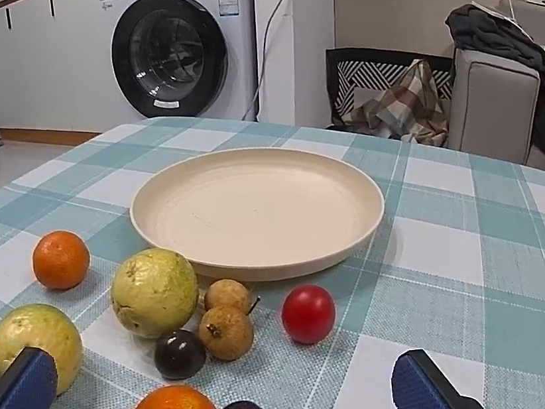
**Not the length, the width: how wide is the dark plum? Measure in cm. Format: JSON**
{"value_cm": 2.7}

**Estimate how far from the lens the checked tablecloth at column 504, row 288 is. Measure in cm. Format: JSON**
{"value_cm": 23.6}

